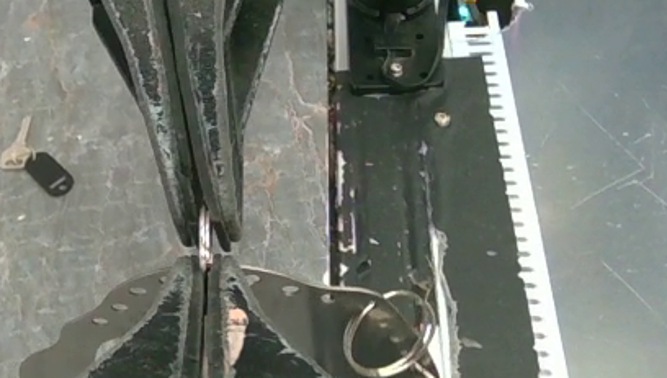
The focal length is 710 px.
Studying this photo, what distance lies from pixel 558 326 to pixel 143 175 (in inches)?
11.53

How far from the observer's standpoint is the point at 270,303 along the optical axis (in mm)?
453

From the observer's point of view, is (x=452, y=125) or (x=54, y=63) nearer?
(x=452, y=125)

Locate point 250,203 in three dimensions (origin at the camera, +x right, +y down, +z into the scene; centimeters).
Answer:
(-6.0, 1.0, 49.5)

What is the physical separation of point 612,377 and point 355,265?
15.7 cm

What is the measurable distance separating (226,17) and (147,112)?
27 mm

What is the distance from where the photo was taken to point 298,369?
8.9cm

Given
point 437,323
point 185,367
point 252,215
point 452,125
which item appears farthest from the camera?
point 452,125

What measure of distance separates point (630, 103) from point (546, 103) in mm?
55

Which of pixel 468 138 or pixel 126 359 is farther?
pixel 468 138

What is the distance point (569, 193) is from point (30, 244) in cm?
37.0

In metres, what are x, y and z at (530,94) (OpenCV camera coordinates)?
(0.139, -0.069, 0.543)

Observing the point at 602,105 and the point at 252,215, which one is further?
the point at 602,105

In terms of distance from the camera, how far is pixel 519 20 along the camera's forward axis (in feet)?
1.923

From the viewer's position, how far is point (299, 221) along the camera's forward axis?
487mm

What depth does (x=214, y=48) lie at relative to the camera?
5.15 inches

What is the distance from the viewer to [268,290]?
45.7 cm

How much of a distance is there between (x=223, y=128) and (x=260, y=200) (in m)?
0.363

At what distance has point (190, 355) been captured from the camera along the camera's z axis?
92 mm

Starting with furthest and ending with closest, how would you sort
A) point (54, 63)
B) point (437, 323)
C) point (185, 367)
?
point (54, 63)
point (437, 323)
point (185, 367)

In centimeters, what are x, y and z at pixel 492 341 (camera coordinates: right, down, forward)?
(9.1, 9.0, 43.8)

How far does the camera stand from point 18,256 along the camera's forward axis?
1.546 feet

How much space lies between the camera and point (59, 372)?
1.393 ft
